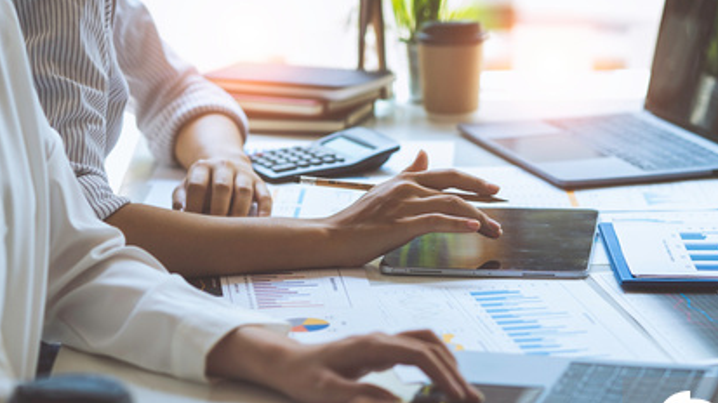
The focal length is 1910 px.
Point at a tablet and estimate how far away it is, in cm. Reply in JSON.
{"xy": [505, 252], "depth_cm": 177.2}
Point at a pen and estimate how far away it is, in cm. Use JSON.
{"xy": [369, 186], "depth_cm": 203.0}
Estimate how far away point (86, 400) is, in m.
1.164
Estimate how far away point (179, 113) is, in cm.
215.2
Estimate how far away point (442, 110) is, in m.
2.453
